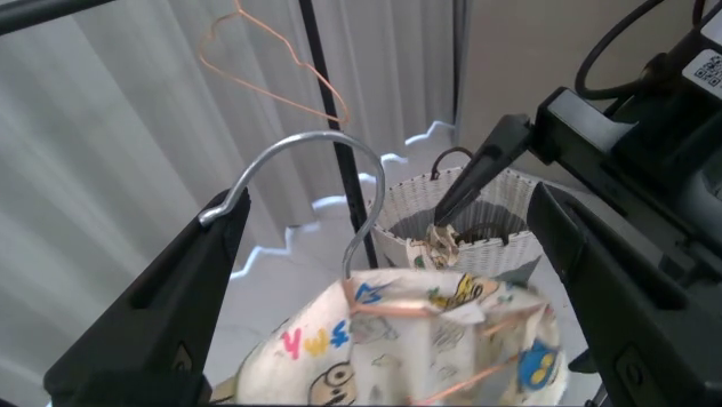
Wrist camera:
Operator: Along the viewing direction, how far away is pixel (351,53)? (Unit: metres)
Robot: Approx. 1.409 m.
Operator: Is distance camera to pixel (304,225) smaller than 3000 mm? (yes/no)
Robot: Yes.
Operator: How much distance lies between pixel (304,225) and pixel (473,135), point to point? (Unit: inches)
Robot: Approx. 36.3 in.
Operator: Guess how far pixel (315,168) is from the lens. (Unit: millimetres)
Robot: Approx. 1569 mm.
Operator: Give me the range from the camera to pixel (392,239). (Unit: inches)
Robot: Approx. 36.7 in.
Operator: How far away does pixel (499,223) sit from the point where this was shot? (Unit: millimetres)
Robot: Approx. 1184 mm.
